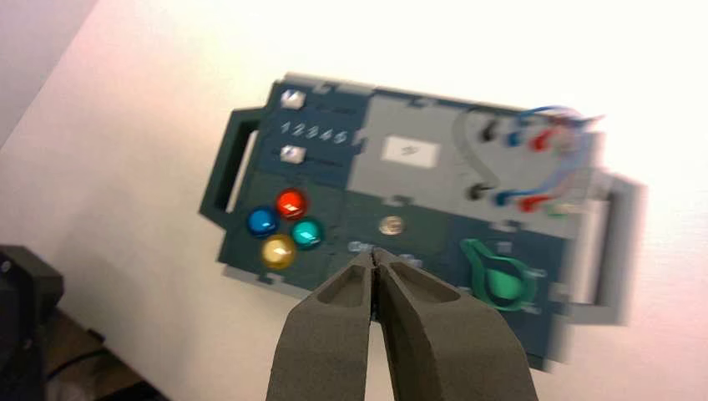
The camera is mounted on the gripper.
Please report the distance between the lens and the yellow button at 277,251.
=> around 13.2 inches
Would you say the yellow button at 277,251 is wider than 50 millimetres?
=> no
